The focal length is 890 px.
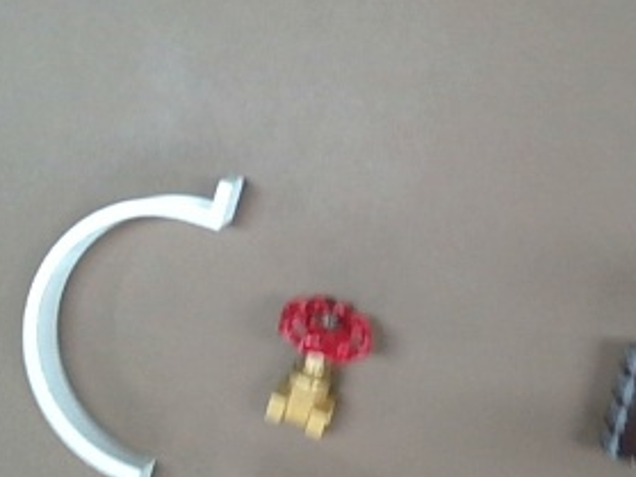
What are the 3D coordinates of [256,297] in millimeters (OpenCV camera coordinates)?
(-34, 35, 514)

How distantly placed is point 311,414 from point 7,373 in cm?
18.9

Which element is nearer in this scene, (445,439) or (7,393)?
(445,439)

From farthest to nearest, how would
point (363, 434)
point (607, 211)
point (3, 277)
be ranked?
point (3, 277) > point (363, 434) > point (607, 211)

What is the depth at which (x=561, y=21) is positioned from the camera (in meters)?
0.473

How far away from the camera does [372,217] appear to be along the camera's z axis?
1.636 ft

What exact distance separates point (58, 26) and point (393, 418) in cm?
28.9

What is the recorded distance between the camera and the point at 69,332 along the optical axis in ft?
1.759

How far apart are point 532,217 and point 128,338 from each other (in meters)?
0.243

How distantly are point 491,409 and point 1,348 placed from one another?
0.291 m

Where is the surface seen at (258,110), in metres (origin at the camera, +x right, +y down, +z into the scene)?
(-0.031, -0.070, 0.507)

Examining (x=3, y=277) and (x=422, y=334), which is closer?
(x=422, y=334)

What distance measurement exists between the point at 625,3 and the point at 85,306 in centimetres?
34.7

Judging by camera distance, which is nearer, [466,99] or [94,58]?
[466,99]

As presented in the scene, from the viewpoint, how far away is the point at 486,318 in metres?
0.489

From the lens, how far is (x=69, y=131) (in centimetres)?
52.9

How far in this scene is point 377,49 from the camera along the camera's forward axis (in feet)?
1.617

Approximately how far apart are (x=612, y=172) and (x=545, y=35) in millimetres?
81

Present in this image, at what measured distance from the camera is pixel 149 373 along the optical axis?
20.81 inches

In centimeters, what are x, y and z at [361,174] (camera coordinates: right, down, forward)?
(2.5, -3.5, 49.8)

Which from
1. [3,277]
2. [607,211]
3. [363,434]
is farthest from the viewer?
[3,277]

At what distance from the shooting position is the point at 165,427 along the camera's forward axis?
52.9 cm

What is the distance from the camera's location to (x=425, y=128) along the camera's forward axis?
1.608ft
